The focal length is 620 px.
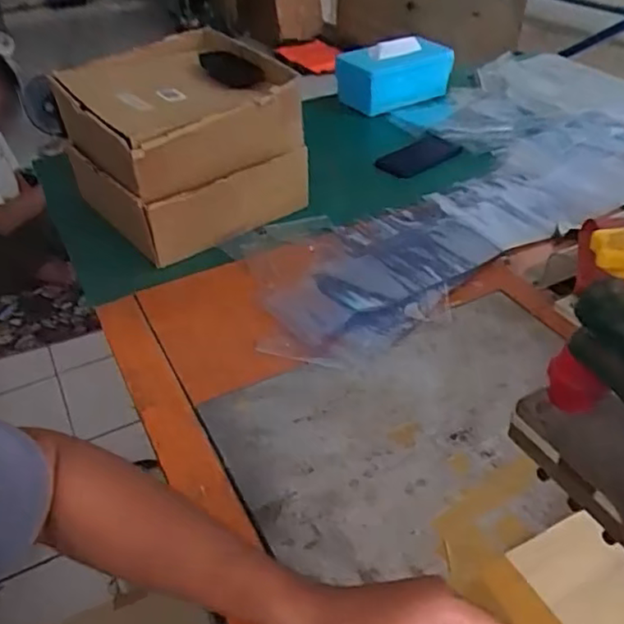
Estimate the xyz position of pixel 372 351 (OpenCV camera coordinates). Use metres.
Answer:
(0.067, 0.044, 0.689)

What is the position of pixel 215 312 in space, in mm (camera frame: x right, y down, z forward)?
(-119, 1, 763)

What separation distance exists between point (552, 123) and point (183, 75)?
25.67 inches

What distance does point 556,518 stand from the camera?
0.511 metres

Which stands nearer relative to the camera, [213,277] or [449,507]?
[449,507]

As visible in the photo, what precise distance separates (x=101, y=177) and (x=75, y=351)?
4.530ft

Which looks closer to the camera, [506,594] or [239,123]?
[506,594]

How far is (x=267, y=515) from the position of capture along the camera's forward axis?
20.73 inches

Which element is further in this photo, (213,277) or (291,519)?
(213,277)

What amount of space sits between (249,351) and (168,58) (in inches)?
22.42

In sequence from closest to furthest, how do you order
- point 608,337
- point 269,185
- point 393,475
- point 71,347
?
point 608,337
point 393,475
point 269,185
point 71,347

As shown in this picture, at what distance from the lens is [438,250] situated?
2.698ft

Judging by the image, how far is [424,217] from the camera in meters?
0.915

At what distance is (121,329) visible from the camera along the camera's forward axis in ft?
2.443

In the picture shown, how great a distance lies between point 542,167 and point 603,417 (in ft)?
2.310

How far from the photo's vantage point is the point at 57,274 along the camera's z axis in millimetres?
2394

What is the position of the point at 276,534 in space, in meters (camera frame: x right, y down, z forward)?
(-0.030, 0.185, 0.514)

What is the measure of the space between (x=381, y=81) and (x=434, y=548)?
1075mm

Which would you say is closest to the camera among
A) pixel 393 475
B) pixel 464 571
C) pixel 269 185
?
pixel 464 571

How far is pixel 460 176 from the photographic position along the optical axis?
1.027 meters

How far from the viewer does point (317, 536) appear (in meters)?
0.513

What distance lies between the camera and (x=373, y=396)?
2.090 feet

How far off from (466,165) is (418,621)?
2.851 feet
